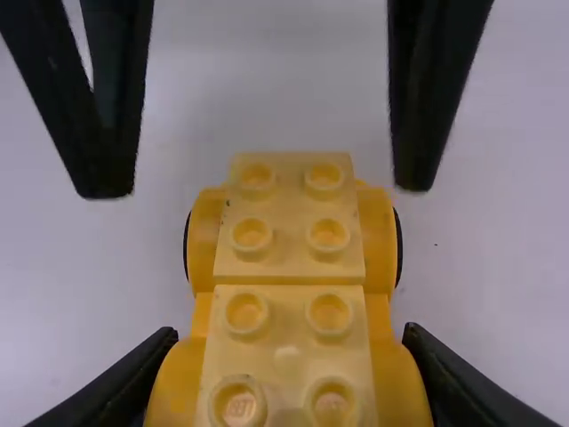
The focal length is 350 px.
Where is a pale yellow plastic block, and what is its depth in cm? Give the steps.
Pixel: (287, 358)
Opposite edges: (204, 355), (370, 355)
Apparent size = 370 − 204 = 166 px
Actual size ≈ 3.1 cm
Distance from the camera = focal length × actual size ÷ apparent size = 350 × 3.1 ÷ 166 = 6.5 cm
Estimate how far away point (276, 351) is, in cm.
6.5
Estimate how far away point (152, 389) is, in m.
0.08
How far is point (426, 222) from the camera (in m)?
0.13
